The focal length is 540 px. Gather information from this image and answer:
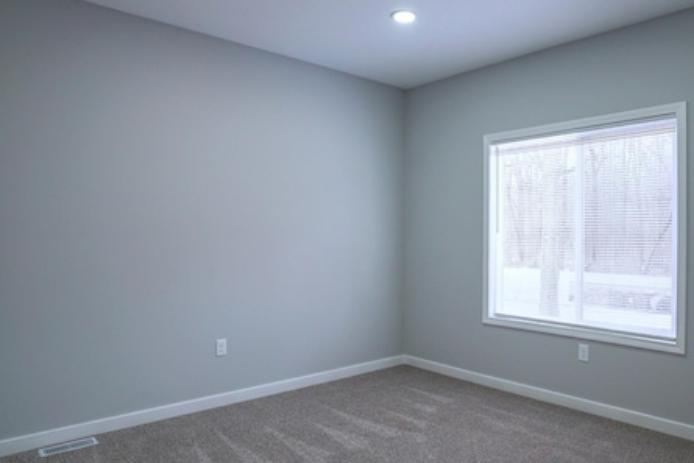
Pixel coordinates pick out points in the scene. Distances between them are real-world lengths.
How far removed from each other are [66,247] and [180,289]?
29.2 inches

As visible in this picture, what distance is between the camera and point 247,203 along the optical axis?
4.16 metres

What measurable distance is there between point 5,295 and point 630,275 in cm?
384

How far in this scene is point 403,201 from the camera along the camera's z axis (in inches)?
204

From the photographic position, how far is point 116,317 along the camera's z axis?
3.59m

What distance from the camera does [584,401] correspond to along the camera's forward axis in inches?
144

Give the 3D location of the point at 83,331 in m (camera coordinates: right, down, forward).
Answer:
(-1.59, 0.61, 3.48)

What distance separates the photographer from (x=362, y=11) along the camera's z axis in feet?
11.3

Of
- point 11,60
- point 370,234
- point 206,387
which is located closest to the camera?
point 11,60

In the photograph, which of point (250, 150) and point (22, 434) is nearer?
point (22, 434)

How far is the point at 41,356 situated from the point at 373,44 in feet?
9.74

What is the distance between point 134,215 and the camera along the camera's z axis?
3665 mm

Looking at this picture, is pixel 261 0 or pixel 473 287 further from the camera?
pixel 473 287

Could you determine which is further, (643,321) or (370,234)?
(370,234)

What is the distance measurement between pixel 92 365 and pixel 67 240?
30.8 inches

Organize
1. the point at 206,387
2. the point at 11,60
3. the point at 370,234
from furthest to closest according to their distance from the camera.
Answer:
the point at 370,234
the point at 206,387
the point at 11,60

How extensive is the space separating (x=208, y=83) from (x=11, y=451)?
8.42 ft

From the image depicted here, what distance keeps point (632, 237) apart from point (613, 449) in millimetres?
1378

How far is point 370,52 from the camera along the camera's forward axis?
418 cm

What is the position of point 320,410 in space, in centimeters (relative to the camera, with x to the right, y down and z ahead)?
(-18, 127, 384)

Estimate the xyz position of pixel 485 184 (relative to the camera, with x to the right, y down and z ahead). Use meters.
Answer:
(1.17, -0.39, 4.40)

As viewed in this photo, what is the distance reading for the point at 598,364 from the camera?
11.7 ft

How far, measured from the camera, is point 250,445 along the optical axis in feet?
10.7
